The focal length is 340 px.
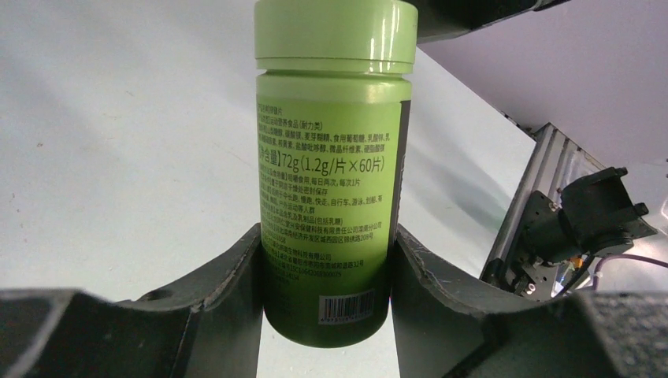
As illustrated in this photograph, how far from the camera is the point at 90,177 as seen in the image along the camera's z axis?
329mm

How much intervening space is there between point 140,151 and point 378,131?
1.144ft

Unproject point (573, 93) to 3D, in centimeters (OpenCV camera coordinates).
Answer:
(44.0, -17.8, 62.3)

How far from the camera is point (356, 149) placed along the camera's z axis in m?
0.092

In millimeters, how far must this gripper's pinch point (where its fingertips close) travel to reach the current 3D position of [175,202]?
256

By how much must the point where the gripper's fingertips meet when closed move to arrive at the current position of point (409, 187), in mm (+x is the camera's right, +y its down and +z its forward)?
(102, -22, 320)

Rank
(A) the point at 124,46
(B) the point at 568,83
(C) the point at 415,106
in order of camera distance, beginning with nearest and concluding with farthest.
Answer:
(A) the point at 124,46, (C) the point at 415,106, (B) the point at 568,83

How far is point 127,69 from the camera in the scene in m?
0.405

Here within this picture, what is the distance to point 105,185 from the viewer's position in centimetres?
33.1

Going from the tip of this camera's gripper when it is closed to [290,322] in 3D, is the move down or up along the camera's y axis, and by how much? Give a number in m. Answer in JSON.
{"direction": "down", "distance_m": 0.024}

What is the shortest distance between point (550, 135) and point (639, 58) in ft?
0.565

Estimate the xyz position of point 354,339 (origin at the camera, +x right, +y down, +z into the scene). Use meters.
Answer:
(0.006, 0.050, 0.111)

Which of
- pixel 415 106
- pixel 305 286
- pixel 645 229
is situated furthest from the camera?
pixel 415 106

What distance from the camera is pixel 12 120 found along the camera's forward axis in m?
0.331

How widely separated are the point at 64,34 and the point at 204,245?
1.032 ft

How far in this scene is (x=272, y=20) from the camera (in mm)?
87

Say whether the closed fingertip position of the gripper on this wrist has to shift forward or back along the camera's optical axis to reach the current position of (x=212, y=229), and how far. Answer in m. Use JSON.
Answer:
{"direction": "forward", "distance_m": 0.197}

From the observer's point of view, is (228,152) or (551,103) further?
(551,103)

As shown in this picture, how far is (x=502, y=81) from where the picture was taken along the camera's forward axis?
26.74 inches

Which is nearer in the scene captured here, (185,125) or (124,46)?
(185,125)

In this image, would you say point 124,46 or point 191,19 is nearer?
point 124,46

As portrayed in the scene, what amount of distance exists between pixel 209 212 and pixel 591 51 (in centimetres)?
66.0

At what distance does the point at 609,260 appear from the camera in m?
0.531

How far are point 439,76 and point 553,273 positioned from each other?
0.381m

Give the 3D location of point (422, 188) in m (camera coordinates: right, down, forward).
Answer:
(0.121, -0.001, 0.477)

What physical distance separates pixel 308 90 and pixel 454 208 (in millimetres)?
433

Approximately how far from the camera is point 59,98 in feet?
1.175
